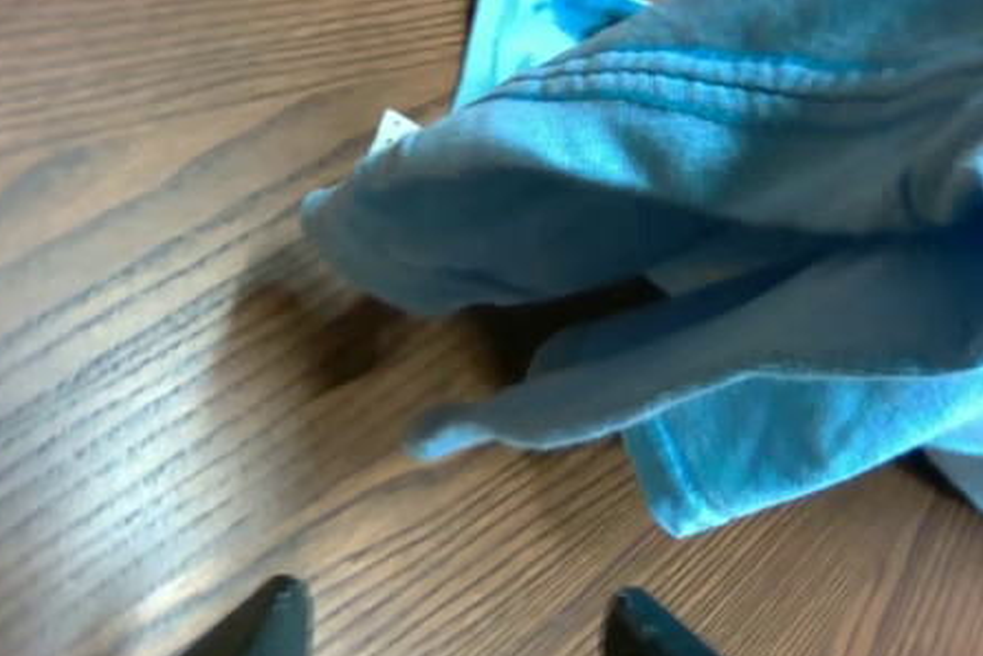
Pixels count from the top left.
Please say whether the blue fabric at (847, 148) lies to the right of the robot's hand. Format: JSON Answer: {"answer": true}
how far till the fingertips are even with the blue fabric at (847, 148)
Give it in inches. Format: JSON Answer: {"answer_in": 0.9}
